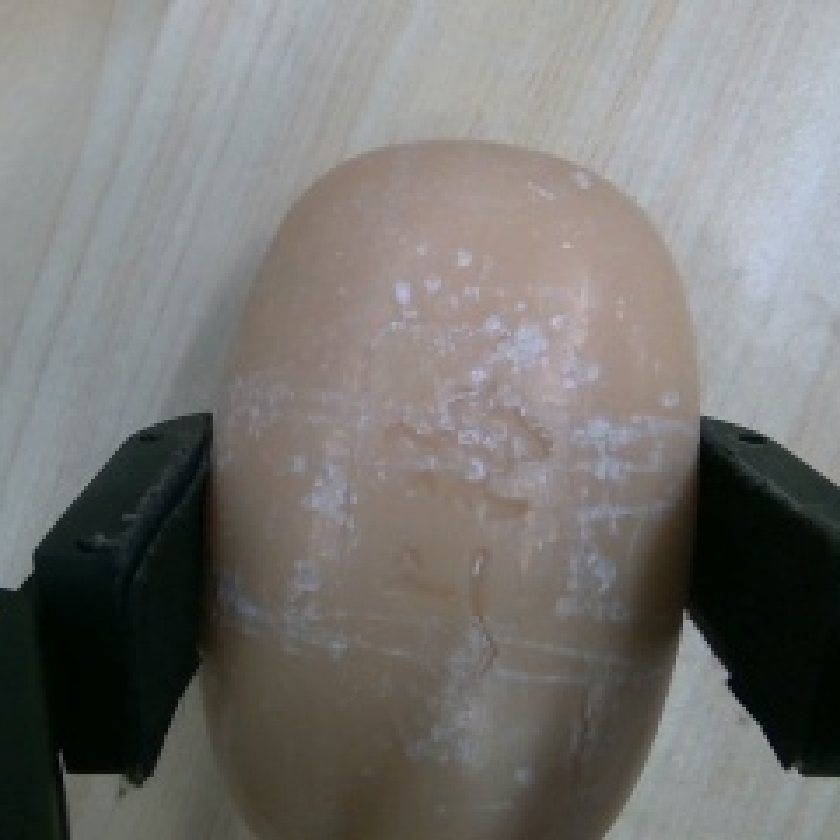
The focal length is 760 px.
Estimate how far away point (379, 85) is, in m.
0.12
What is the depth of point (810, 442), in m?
0.12
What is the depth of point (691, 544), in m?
0.09
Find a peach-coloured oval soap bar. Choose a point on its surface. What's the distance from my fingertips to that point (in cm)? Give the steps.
Where the fingertips would meet: pixel (439, 470), depth ≈ 11.4 cm
Peach-coloured oval soap bar: pixel (460, 418), depth ≈ 7.5 cm
Forward = object depth - fingertip depth = 7.5 - 11.4 = -3.9 cm
Right of the fingertips ≈ -0.1 cm
Down from the fingertips ≈ -0.8 cm
Total distance = √(forward² + right² + down²) = √((-3.9)² + (-0.1)² + (-0.8)²) = 4.0 cm
